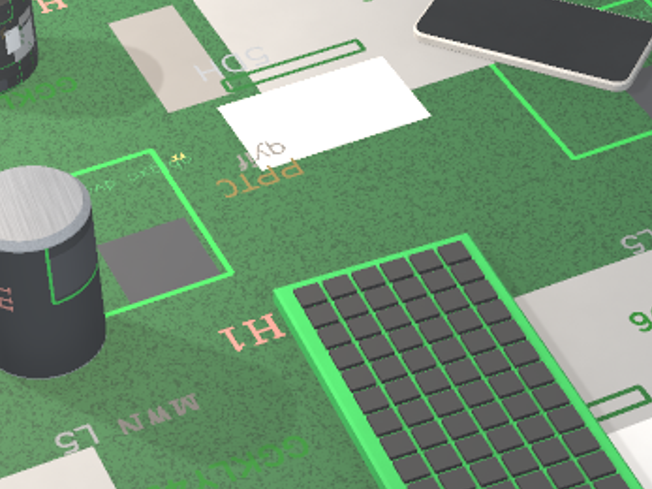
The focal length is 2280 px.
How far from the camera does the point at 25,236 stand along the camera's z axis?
1.28 metres

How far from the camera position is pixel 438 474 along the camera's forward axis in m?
1.26

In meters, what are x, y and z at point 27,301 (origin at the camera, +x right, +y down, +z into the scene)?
(-0.171, 0.033, 1.302)

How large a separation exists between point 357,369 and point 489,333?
3.30 inches

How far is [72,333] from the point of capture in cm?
132.9

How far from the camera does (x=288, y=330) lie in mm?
1376

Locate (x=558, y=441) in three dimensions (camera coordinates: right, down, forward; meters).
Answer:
(0.130, 0.110, 1.280)

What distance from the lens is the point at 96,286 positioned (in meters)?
1.33

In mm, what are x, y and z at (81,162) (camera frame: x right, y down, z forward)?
(-161, -54, 1497)

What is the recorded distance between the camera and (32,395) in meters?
1.34

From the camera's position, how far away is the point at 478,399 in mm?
1306

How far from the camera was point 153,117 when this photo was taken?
1531 mm

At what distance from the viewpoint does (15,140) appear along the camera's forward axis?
1.52 m
